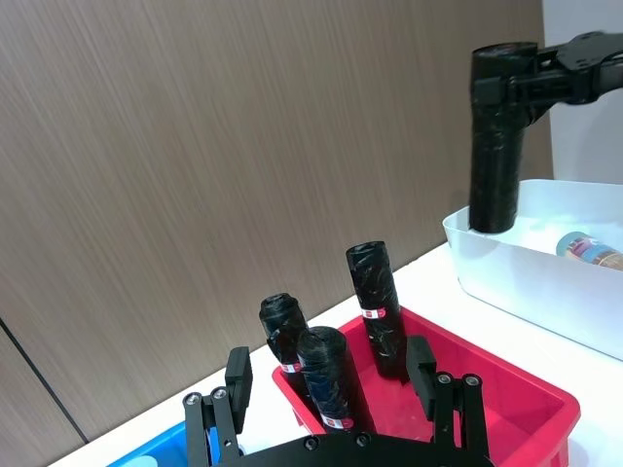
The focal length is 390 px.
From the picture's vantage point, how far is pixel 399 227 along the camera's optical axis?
2.261ft

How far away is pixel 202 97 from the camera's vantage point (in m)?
0.50

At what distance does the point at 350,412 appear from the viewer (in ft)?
1.00

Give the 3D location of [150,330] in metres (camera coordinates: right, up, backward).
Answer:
(-0.223, -0.141, -0.523)

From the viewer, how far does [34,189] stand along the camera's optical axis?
1.428ft

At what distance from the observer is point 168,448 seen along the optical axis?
0.37m

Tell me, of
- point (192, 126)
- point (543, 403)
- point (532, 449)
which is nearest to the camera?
point (532, 449)

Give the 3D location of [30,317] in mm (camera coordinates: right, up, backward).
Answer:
(-339, -108, -456)

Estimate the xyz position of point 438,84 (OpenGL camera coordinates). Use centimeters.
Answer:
(21.8, 25.0, -66.5)

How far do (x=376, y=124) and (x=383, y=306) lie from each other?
12.73 inches

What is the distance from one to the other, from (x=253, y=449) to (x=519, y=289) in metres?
0.37

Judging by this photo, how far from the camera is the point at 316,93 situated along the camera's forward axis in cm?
57.0

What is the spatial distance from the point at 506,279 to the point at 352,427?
0.962ft

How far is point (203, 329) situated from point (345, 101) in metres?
0.40

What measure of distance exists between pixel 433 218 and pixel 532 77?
471mm

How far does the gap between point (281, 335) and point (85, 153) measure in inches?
12.54

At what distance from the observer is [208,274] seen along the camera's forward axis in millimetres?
547

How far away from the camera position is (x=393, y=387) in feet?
1.47

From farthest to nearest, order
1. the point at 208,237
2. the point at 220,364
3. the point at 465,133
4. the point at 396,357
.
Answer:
the point at 465,133 > the point at 220,364 > the point at 208,237 > the point at 396,357

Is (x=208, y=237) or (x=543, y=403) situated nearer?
(x=543, y=403)

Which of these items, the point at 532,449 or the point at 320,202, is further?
the point at 320,202

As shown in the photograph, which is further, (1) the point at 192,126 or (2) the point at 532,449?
(1) the point at 192,126

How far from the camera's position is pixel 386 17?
0.60 metres
